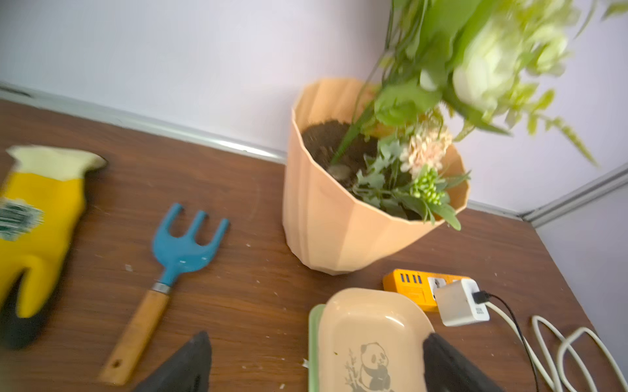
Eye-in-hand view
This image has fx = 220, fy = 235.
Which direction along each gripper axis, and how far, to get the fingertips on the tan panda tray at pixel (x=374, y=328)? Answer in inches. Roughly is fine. 3 inches right, 6 inches down and 5 inches forward
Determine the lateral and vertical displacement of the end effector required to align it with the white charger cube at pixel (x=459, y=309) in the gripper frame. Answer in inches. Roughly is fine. 7 inches right and 6 inches down
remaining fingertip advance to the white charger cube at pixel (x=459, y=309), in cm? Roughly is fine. 14 centimetres
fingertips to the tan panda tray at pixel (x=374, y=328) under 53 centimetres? Yes
